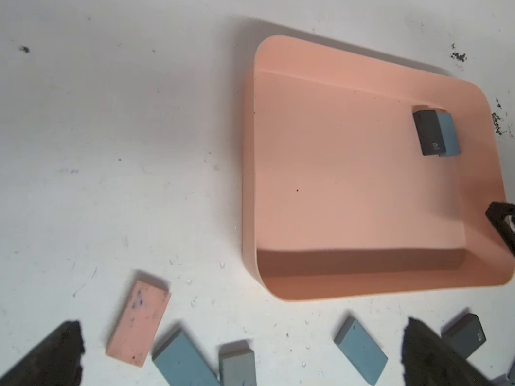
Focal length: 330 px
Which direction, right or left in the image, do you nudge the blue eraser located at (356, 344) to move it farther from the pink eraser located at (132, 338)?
right
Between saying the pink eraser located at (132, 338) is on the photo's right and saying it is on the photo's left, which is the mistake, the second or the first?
the first
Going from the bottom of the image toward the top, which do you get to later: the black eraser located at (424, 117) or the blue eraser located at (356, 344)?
the black eraser
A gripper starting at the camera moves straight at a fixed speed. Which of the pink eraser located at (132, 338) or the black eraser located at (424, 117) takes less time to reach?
the pink eraser
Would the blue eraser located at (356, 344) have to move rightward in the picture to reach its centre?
no
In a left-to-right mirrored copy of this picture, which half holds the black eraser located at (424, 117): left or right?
left
